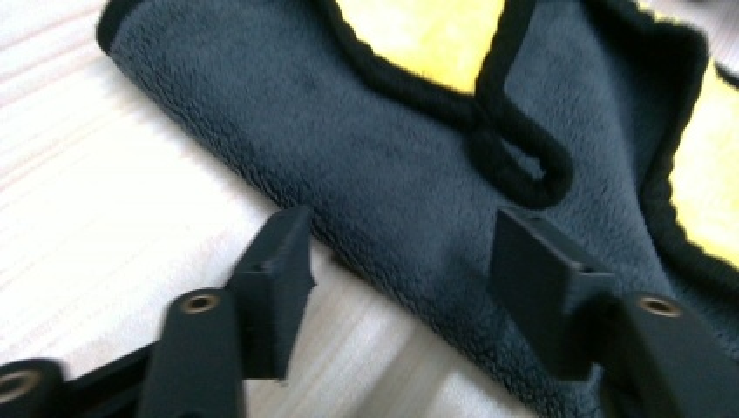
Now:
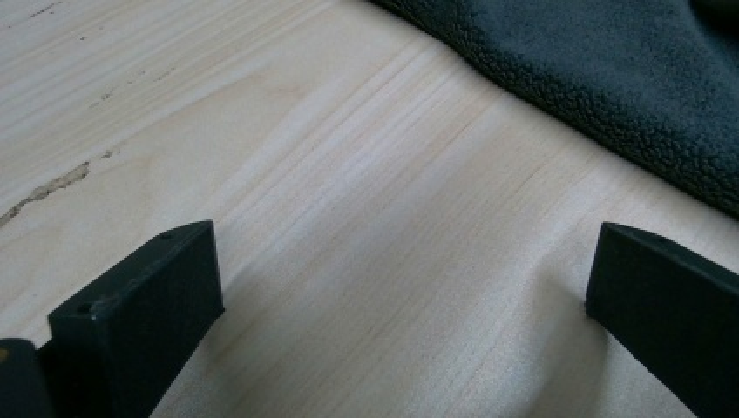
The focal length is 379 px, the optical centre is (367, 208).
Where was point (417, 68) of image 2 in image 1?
out of view
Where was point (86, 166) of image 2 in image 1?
out of view
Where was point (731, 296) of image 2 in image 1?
on the gripper
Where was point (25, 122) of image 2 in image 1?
out of view
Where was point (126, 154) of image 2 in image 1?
out of view
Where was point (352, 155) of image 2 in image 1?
out of view
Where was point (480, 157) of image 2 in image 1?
out of view
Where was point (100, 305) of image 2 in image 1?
on the gripper
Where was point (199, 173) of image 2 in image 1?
out of view
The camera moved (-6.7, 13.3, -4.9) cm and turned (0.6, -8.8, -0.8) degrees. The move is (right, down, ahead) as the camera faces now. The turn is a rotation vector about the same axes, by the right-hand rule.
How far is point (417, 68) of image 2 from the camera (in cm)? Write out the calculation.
Match in image 1: out of view, so can't triangulate
Depth ≈ 13.4 cm
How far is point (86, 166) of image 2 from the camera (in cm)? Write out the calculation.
Match in image 1: out of view, so can't triangulate
Depth ≈ 11.6 cm
